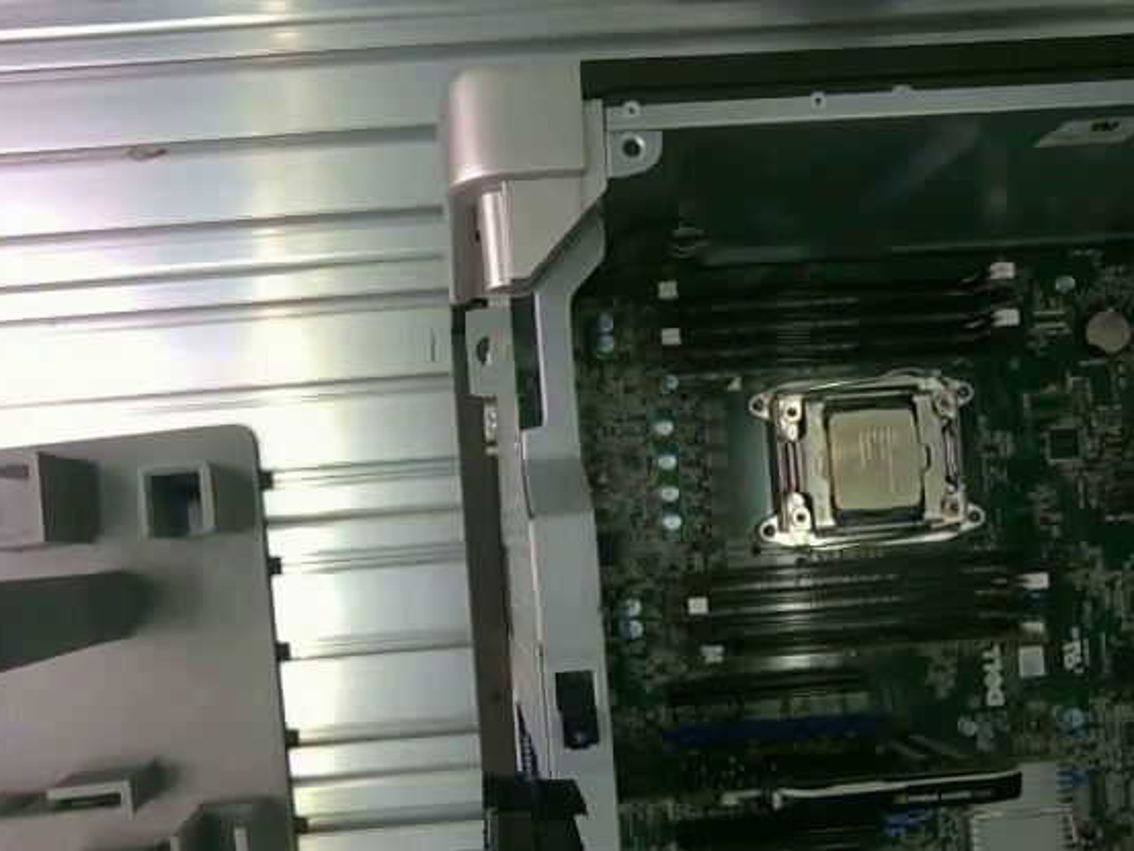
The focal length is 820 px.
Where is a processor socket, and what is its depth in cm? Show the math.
Position in the image: (866, 450)
Opposite edges: (774, 468), (960, 452)
Span in the image = √((960 - 774)² + (468 - 452)²) = 187 px
Physical span ≈ 8.4 cm
Distance = focal length × physical span / span in the image = 820 × 8.4 / 187 = 36.8 cm
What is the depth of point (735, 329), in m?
0.361
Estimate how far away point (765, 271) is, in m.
0.363
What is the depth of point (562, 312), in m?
0.225
